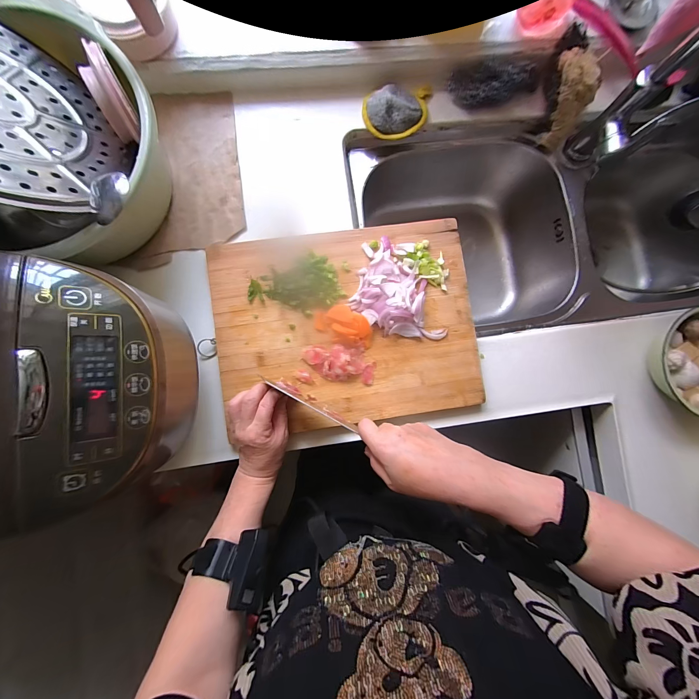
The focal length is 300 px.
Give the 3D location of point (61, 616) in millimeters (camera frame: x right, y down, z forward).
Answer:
(-581, 539, 601)

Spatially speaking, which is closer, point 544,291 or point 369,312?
point 369,312

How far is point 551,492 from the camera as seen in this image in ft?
0.899

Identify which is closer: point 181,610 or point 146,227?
point 181,610

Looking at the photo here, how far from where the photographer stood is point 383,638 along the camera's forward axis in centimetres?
22.1

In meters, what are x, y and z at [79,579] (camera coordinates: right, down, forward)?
(-0.583, 0.496, 0.642)

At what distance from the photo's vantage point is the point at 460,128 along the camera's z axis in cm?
52.2

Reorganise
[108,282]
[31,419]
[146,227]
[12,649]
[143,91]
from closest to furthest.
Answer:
[31,419]
[108,282]
[143,91]
[146,227]
[12,649]

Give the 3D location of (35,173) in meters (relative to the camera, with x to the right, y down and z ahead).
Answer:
(-0.321, -0.179, 0.304)

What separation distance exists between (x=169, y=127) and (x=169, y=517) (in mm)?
944

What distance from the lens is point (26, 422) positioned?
9.15 inches

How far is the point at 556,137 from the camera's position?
53.2 centimetres

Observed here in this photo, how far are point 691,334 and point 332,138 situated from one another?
2.197ft

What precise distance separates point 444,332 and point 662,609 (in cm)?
33.7

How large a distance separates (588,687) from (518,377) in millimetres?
373

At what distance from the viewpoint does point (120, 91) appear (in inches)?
13.14

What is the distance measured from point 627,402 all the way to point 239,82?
32.05 inches

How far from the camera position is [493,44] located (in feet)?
1.599

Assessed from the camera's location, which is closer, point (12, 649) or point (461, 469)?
point (461, 469)

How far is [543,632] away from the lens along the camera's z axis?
0.727 feet

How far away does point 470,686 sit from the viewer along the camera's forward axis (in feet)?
0.603

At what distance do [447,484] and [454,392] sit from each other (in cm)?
20.0

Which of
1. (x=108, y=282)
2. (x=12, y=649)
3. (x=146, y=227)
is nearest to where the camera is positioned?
(x=108, y=282)
